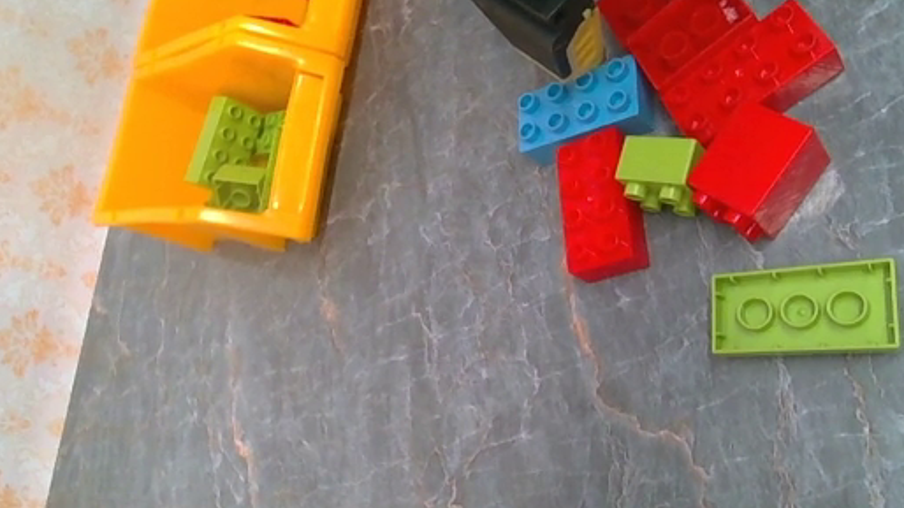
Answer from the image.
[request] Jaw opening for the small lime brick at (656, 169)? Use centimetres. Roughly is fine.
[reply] 3 cm
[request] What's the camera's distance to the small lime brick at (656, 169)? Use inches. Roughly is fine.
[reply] 11 in
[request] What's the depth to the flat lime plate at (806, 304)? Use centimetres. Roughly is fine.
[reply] 26 cm
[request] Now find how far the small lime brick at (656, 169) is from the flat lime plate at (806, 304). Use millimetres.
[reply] 78 mm
